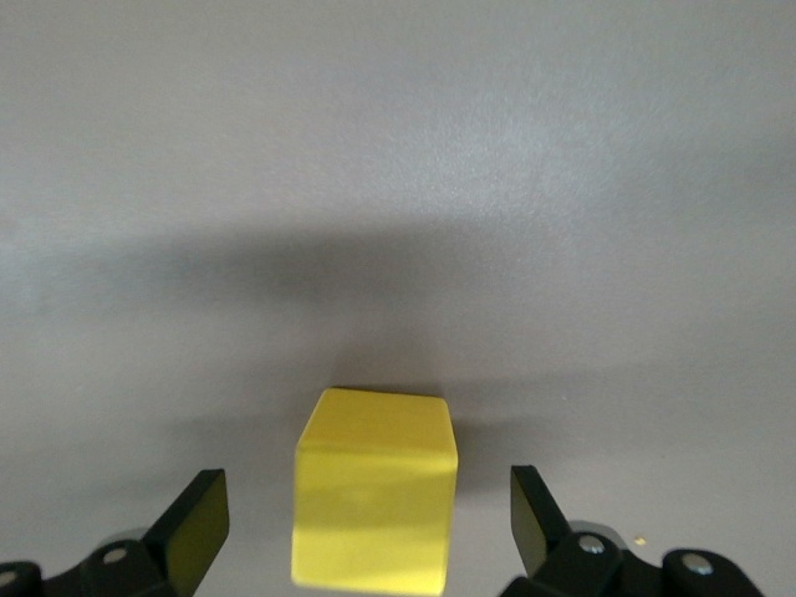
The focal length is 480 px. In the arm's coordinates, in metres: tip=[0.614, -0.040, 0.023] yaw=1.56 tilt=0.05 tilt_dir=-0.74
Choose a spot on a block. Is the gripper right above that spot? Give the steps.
Block: pixel (372, 498)
Where the gripper would land: (369, 475)
Offset right in the picture: about 0.003 m
Offset up in the picture: about 0.005 m, after correcting for the viewing angle (in raw pixels, the point is below the landing spot)
Picture right, in the arm's axes = (cos(yaw), sin(yaw)) = (cos(1.56), sin(1.56)) = (0.011, 1.000)
Picture up, in the arm's axes = (-sin(yaw), cos(yaw)) = (-1.000, 0.011)
Move = offset right * picture right + offset up * picture up = 0.003 * (0.011, 1.000) + 0.005 * (-1.000, 0.011) = (-0.005, 0.003) m
Goal = tip + move = (0.614, -0.040) + (-0.005, 0.003) = (0.609, -0.037) m
Distance to move = sqrt((-0.005)^2 + 0.003^2) = 0.006 m
Lined up (within 0.02 m)? 0.006 < 0.02, so yes
